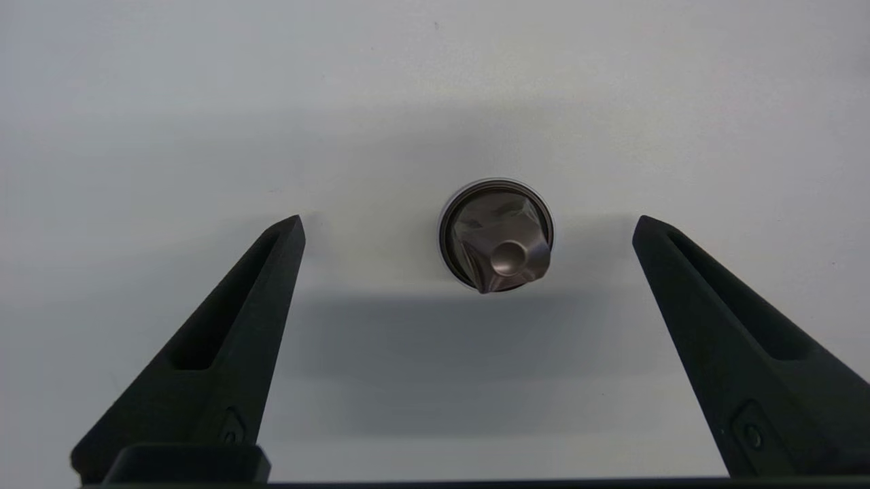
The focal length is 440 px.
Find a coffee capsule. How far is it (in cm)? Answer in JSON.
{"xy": [496, 237], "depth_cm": 10.9}
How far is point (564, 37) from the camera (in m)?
0.126
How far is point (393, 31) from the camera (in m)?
0.125
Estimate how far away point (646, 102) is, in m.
0.130
